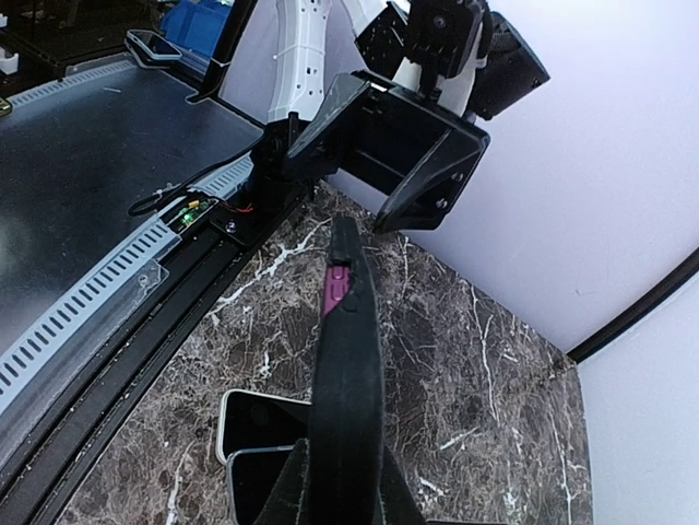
**Question:** I want to know how far the spot at <85, 221> is from the camera. A rough figure will do. Write numbers in words.
**Answer:** thirty-six centimetres

**Question:** I want to know how far the spot at <407, 28> is from the camera. A rough figure will do. Write numbers in words.
**Answer:** seventeen centimetres

**Question:** I want to know how far the spot at <81, 23> is from the camera. A rough figure will do. Write numbers in words.
**Answer:** two hundred seven centimetres

**Question:** I want to know how far the spot at <568, 470> is from the camera. A rough figure will do. Write numbers in words.
**Answer:** forty-nine centimetres

**Question:** I want to know how far the spot at <418, 303> is from the camera. A rough figure will do. Write numbers in words.
**Answer:** fifty-seven centimetres

**Question:** I want to know how far the spot at <21, 178> is from the camera. A rough figure will do. Write numbers in words.
**Answer:** thirty-four centimetres

**Question:** Estimate how far from the lens the spot at <172, 173> is. A rough figure will do. Write numbers in words.
**Answer:** forty-eight centimetres

**Question:** how far apart the spot at <172, 173> and the spot at <418, 303>
A rough figure will do. Write numbers in words.
**Answer:** forty-two centimetres

